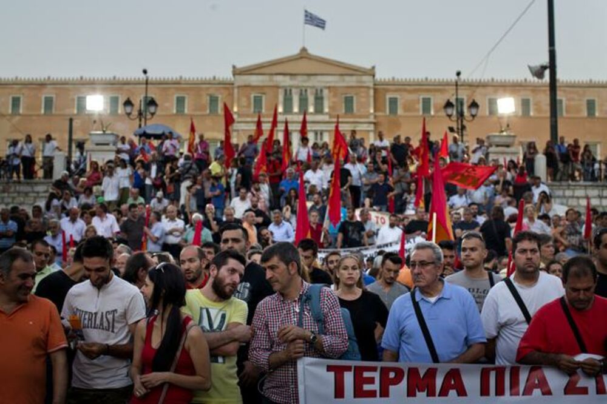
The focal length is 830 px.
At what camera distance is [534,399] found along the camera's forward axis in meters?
5.54

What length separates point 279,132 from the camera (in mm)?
70438

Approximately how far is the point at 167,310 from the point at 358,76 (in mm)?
71795

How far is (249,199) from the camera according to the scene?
17.1m

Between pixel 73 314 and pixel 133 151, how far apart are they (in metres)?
20.2

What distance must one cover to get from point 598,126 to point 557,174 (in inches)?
2109

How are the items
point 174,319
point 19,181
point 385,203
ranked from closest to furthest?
point 174,319 < point 385,203 < point 19,181

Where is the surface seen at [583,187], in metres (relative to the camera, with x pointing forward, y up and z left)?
(23.42, 0.42, -7.88)

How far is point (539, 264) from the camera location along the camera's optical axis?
616cm

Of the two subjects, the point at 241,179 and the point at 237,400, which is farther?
the point at 241,179

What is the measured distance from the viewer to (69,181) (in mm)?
21500

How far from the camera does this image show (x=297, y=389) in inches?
211

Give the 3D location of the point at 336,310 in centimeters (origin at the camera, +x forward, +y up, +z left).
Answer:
(543, -71, -22)

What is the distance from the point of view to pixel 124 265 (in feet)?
26.8

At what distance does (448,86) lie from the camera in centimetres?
7444

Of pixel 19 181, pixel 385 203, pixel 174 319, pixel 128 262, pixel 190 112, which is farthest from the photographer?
pixel 190 112

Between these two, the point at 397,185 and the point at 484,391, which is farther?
the point at 397,185

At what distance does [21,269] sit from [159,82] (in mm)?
70947

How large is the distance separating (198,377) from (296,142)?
6747 centimetres

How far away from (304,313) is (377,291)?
268 cm

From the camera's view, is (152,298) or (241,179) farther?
(241,179)

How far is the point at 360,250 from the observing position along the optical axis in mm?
13969

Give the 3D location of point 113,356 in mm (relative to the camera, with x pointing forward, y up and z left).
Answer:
(5734, -1063, 1306)
